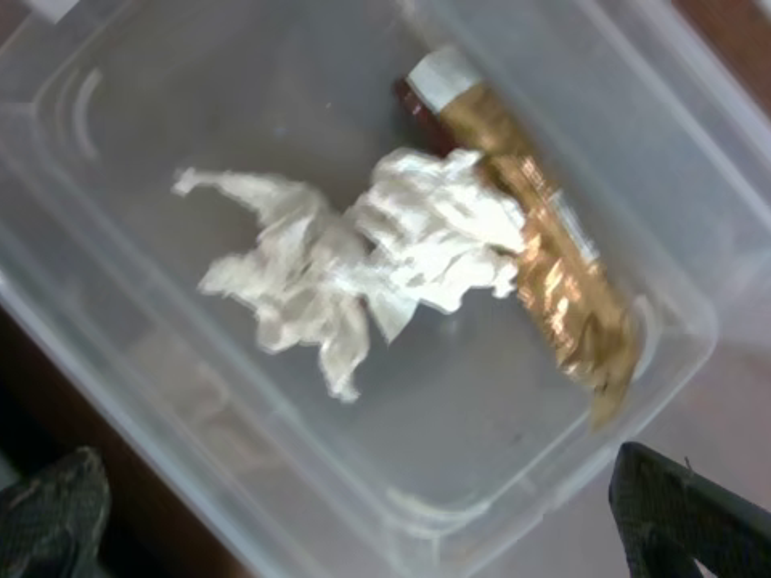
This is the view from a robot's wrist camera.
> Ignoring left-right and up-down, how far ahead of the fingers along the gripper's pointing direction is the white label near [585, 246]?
5.4 inches
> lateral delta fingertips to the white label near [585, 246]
Right: 3.7 inches
